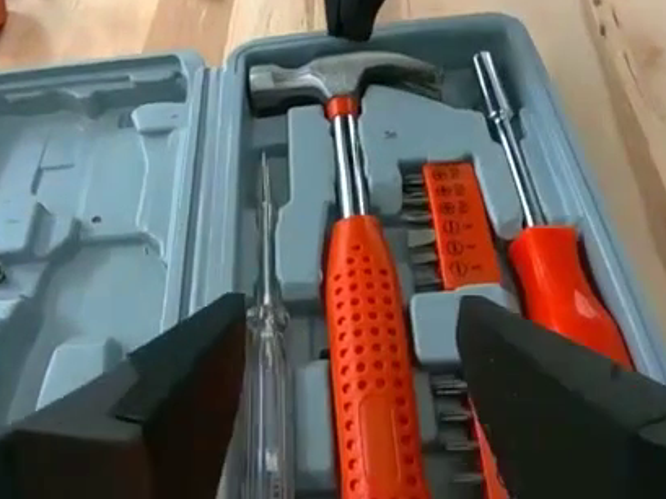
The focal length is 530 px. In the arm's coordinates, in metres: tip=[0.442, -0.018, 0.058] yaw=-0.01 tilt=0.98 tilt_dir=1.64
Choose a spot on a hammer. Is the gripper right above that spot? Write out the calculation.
Hammer: pixel (346, 255)
Where the gripper would land: (358, 385)
Gap right in the picture ~ -0.001 m
Gap up in the picture ~ 0.040 m
Picture right, in the arm's axes = (cos(yaw), sin(yaw)) = (cos(-0.01), sin(-0.01)) = (1.000, -0.010)
Picture up, in the arm's axes = (-sin(yaw), cos(yaw)) = (0.010, 1.000)
Move = gap right * picture right + gap up * picture up = -0.001 * (1.000, -0.010) + 0.040 * (0.010, 1.000) = (-0.001, 0.040) m
Target = tip + move = (0.442, -0.018) + (-0.001, 0.040) = (0.441, 0.022) m
Distance to move = sqrt((-0.001)**2 + 0.040**2) = 0.040 m
Lined up (within 0.02 m)? 0.040 >= 0.02, so no
